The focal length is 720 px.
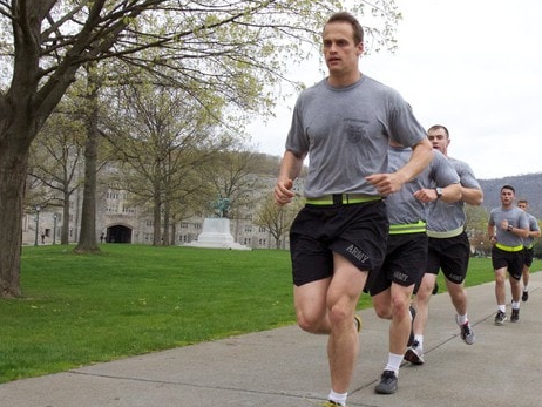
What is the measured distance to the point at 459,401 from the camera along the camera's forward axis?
4.90 metres

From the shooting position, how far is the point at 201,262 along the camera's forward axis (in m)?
27.6

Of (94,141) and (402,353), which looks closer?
(402,353)

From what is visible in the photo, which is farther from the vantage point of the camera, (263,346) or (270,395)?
(263,346)

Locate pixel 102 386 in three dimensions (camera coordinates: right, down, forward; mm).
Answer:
(-1187, 1293, 5200)

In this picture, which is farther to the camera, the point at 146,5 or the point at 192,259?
the point at 192,259

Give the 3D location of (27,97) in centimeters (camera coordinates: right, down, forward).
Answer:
(-398, -173, 1204)

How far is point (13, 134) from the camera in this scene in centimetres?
1217

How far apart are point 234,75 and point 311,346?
7.44 meters

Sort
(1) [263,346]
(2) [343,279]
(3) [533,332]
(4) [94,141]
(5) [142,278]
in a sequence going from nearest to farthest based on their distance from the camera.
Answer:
(2) [343,279] < (1) [263,346] < (3) [533,332] < (5) [142,278] < (4) [94,141]

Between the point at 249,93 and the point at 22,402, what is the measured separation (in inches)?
392

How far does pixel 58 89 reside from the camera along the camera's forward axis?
12431 millimetres

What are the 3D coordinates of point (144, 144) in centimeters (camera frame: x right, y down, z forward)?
(-506, -236, 2937)

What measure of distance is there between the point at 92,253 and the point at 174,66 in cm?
1688

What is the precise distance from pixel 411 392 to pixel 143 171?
4035cm

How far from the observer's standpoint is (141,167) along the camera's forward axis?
1694 inches

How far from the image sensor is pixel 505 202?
36.1ft

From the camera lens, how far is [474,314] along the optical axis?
1179 centimetres

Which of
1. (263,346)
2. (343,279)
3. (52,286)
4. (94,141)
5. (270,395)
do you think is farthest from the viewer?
(94,141)

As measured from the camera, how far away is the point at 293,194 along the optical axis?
4525mm

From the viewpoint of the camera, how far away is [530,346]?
8.04 meters

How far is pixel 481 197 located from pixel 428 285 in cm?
98

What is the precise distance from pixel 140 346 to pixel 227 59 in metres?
7.47
